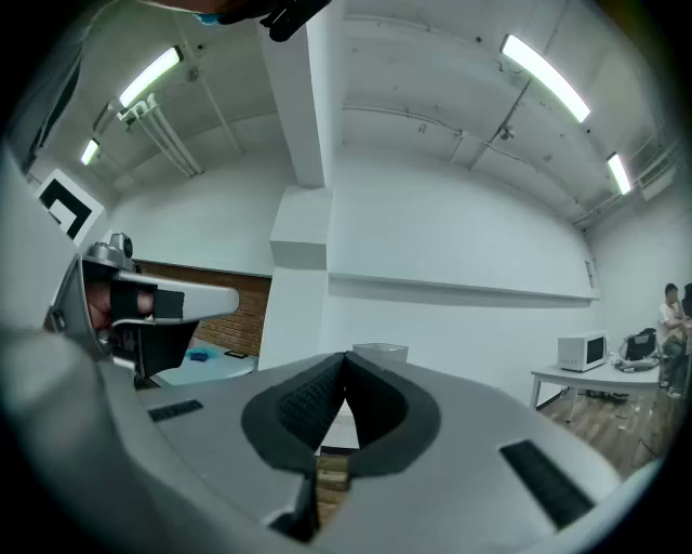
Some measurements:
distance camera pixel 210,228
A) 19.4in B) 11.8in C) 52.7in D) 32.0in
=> C)
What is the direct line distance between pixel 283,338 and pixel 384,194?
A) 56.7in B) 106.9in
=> A)
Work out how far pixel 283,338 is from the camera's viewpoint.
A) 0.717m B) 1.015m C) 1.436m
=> B)
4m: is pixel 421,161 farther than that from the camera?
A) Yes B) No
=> B)
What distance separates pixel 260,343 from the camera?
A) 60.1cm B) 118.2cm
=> B)
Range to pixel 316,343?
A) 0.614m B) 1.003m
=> B)
